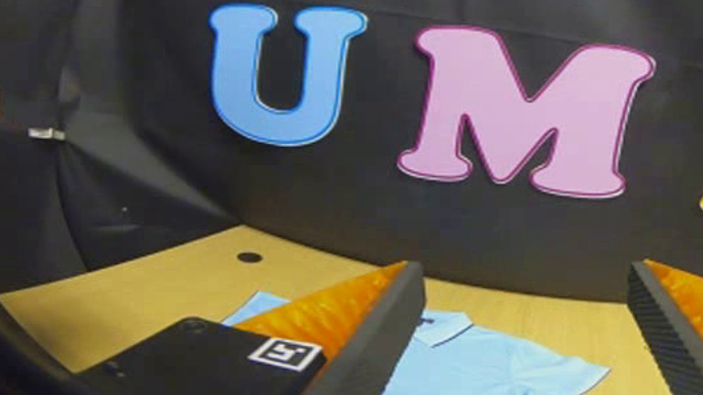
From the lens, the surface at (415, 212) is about 75.7 centimetres away.
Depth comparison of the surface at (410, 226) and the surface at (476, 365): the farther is the surface at (410, 226).
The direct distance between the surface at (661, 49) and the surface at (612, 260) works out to 43.2 centimetres.
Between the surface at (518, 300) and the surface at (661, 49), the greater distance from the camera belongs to the surface at (518, 300).
